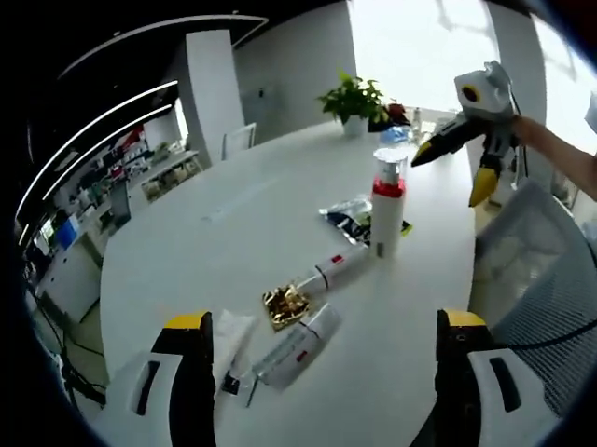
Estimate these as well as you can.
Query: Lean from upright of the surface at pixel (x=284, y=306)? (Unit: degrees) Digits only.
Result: 88
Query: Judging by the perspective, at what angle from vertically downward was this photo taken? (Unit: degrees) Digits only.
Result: 55
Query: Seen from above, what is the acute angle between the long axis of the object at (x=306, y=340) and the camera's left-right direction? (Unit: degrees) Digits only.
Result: 45
